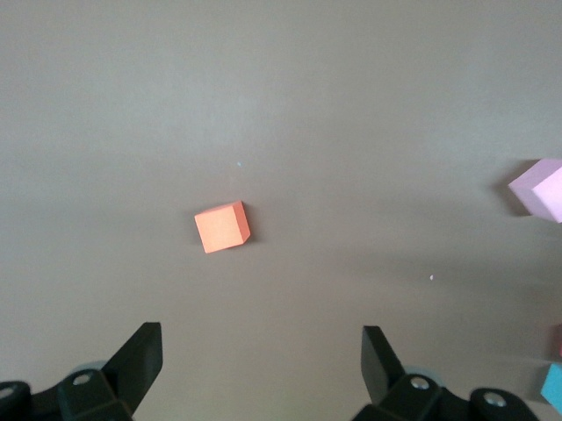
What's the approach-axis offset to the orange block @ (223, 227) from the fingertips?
348 mm

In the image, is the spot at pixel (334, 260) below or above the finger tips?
above

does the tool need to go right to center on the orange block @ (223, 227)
no

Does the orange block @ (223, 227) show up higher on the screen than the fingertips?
yes

